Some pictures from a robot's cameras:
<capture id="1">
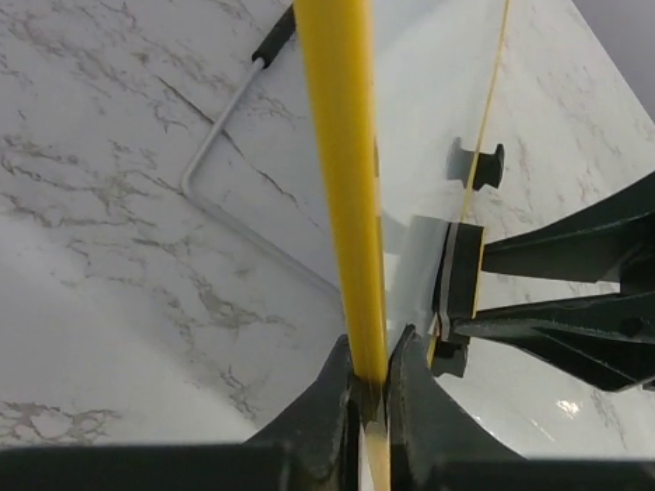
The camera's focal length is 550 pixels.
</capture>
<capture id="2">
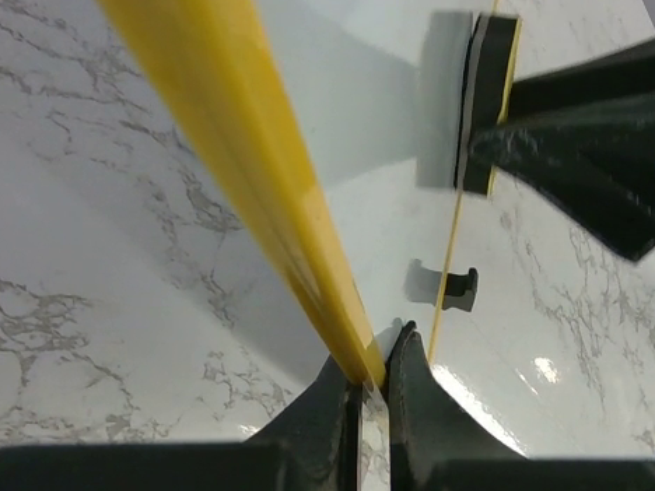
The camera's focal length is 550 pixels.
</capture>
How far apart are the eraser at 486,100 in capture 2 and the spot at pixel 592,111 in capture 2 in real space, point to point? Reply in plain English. The distance separating the eraser at 486,100 in capture 2 and the spot at pixel 592,111 in capture 2 is roughly 1.7 inches.
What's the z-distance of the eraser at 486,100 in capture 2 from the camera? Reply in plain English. In camera coordinates, the eraser at 486,100 in capture 2 has a depth of 8.6 inches.
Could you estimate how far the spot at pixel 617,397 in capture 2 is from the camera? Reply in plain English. The picture puts the spot at pixel 617,397 in capture 2 at a depth of 16.7 inches.
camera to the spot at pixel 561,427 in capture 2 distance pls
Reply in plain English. The spot at pixel 561,427 in capture 2 has a depth from the camera of 14.4 inches.
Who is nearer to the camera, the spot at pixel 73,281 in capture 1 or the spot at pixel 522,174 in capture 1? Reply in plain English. Of the spot at pixel 73,281 in capture 1 and the spot at pixel 522,174 in capture 1, the lower depth value goes to the spot at pixel 73,281 in capture 1.
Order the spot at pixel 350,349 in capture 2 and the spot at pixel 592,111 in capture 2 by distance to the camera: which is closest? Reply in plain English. Measured from the camera, the closer of the spot at pixel 350,349 in capture 2 and the spot at pixel 592,111 in capture 2 is the spot at pixel 350,349 in capture 2.
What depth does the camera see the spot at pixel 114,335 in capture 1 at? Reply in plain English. The distance from the camera to the spot at pixel 114,335 in capture 1 is 8.4 inches.
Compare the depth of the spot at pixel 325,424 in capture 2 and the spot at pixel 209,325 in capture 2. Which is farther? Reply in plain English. Seen from the camera, of the spot at pixel 325,424 in capture 2 and the spot at pixel 209,325 in capture 2 the further one is the spot at pixel 209,325 in capture 2.
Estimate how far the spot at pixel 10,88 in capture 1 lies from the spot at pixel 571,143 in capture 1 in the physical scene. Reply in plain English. The spot at pixel 571,143 in capture 1 and the spot at pixel 10,88 in capture 1 are 18.0 inches apart.
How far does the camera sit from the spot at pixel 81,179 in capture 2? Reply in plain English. Along the camera's viewing axis, the spot at pixel 81,179 in capture 2 is 8.1 inches out.
